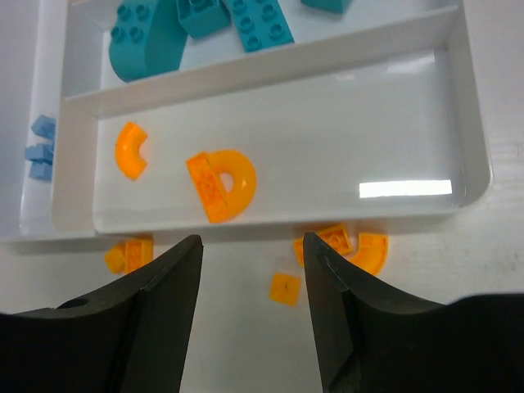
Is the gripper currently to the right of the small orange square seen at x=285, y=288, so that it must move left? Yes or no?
no
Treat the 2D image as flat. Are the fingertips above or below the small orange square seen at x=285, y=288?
above
